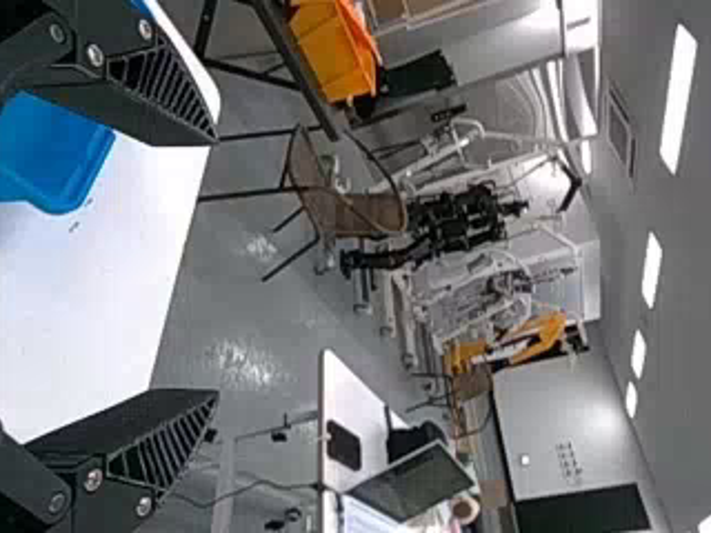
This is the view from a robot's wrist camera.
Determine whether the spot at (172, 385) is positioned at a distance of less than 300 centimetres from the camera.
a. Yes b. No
a
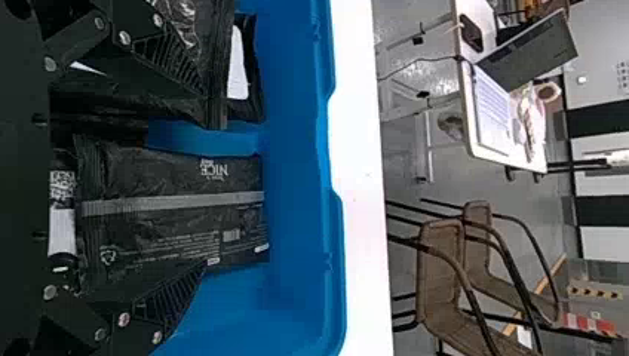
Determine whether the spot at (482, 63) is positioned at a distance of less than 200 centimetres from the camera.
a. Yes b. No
a
